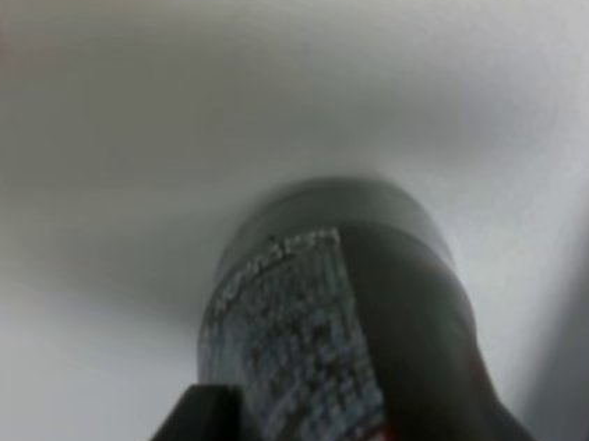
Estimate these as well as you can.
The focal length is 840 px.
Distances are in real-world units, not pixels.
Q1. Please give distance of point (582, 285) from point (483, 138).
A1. About 35 mm.

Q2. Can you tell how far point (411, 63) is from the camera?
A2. About 149 mm.

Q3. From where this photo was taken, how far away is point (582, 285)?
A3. About 159 mm.

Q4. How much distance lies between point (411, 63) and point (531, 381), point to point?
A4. About 68 mm.

